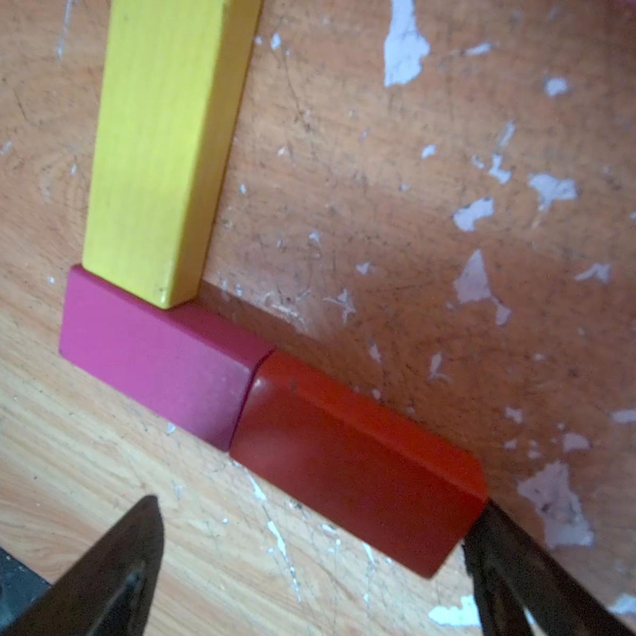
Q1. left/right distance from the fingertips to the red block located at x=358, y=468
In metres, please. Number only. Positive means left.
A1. -0.011

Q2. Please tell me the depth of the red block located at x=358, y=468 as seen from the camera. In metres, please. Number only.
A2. 0.087

